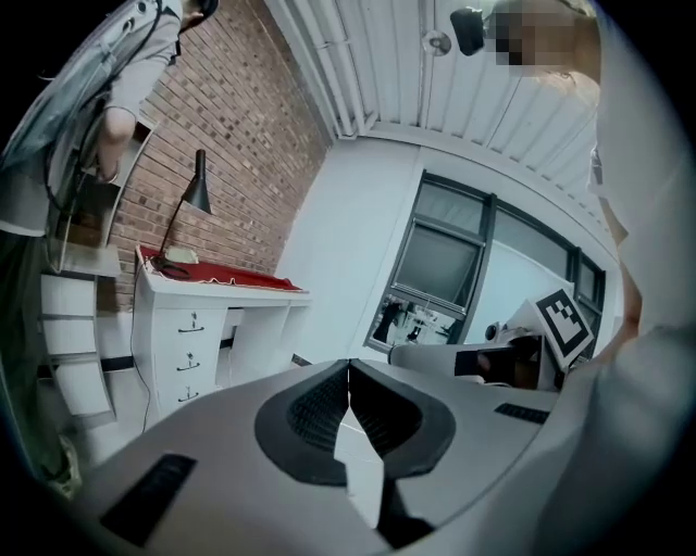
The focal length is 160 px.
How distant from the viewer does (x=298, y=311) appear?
1412mm

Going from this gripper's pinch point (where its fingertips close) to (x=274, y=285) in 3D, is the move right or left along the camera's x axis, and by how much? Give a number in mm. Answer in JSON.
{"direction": "left", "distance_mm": 524}

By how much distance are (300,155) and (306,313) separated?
153.9 cm

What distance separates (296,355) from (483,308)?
2.012m

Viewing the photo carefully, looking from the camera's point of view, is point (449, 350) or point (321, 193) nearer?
point (449, 350)

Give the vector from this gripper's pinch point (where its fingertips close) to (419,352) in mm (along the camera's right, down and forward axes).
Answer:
(54, 10, 17)

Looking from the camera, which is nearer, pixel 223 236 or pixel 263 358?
pixel 223 236

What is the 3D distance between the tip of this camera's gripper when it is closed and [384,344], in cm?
167.8

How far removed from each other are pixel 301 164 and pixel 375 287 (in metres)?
1.430

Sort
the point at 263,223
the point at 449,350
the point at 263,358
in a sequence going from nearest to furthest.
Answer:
the point at 449,350 → the point at 263,358 → the point at 263,223

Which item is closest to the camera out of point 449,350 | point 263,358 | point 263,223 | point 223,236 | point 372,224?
point 449,350

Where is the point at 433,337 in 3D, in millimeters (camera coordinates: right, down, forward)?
(921, 628, 1582)

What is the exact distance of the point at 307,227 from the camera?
165.6cm

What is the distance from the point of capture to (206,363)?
580 mm

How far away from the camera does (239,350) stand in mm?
1208

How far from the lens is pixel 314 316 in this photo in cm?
151.1

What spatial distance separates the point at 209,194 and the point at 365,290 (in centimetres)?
138.4

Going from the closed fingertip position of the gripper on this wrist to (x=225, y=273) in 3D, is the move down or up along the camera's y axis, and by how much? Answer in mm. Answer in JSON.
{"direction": "up", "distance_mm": 83}

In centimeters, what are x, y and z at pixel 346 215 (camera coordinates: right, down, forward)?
(-0.4, -62.8, 157.7)

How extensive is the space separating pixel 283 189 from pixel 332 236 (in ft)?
2.125

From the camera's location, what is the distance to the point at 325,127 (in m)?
1.479

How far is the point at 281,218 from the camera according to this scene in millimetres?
1507

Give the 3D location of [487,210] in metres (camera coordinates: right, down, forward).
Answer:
(1.735, -0.844, 1.575)

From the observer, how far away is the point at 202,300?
1.708ft

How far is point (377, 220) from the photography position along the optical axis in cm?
150.7

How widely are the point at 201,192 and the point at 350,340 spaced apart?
1434mm

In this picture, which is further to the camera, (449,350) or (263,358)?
(263,358)
